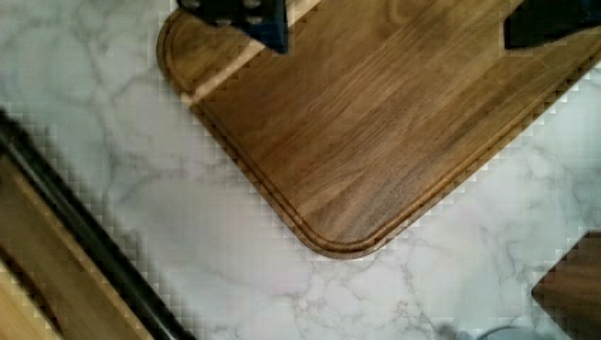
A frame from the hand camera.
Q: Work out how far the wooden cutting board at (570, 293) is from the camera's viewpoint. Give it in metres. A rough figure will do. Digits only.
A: 0.37
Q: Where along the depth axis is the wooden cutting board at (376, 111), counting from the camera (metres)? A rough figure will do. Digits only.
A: 0.42
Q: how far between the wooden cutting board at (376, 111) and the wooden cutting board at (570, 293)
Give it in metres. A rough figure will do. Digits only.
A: 0.23
